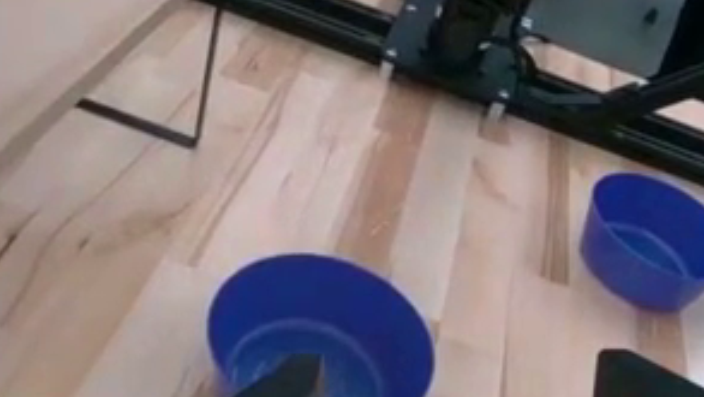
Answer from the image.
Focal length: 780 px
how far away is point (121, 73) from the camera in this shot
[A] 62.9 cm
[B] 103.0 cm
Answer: A
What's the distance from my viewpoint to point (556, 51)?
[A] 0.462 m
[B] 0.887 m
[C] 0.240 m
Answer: B
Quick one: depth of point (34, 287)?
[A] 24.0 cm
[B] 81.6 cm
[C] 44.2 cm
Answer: C
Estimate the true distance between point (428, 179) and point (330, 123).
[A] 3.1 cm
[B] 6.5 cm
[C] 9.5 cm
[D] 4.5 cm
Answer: C
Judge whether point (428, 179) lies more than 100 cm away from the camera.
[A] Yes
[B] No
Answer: B
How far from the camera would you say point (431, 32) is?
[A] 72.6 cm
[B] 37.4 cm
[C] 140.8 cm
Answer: A
